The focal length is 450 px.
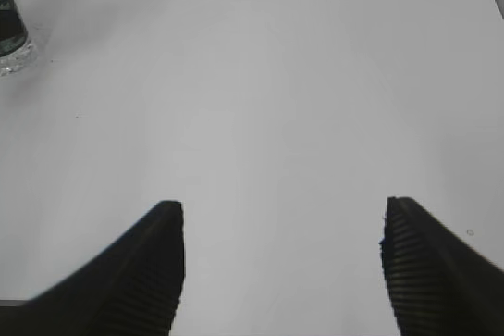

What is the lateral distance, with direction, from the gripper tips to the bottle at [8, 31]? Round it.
10 inches to the left.

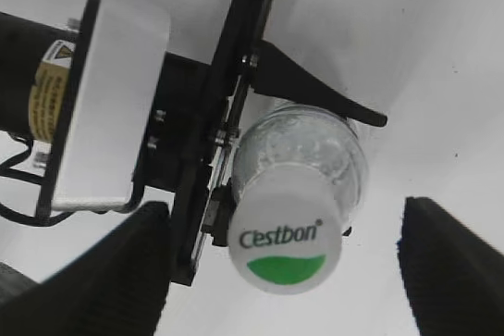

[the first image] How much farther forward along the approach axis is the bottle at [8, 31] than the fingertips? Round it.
Around 13 inches.

